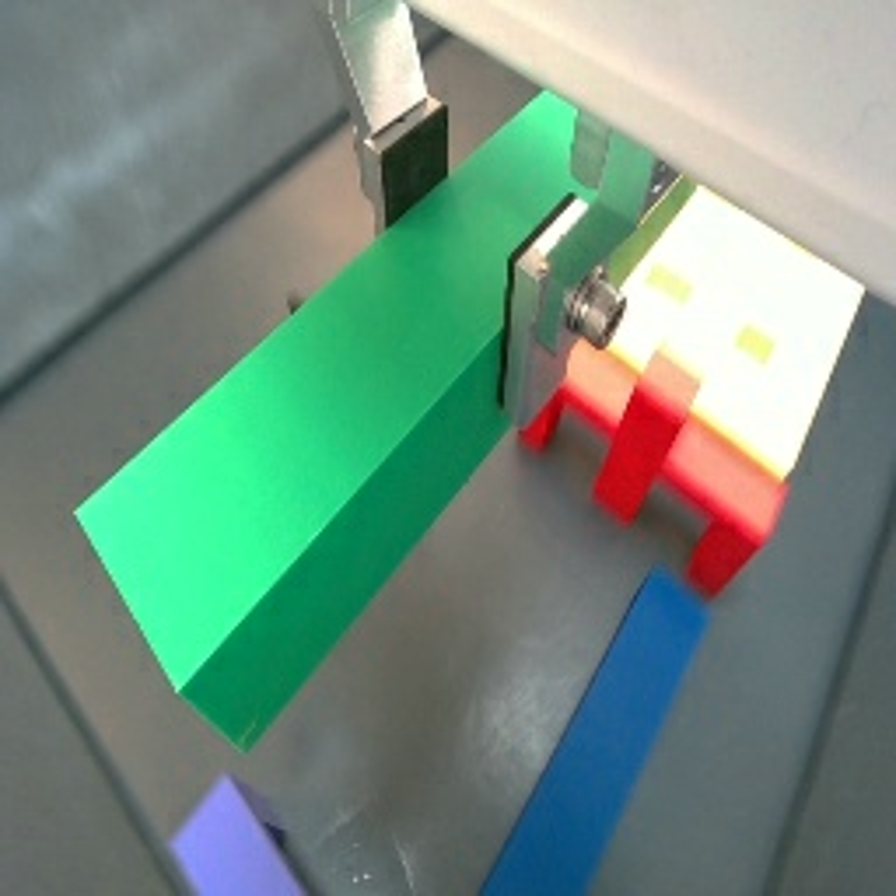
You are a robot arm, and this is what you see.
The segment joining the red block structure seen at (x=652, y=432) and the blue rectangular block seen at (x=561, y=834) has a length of 0.169 meters.
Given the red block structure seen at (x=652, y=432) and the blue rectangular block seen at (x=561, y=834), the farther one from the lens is the red block structure.
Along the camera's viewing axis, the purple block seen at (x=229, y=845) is 0.237 meters out.
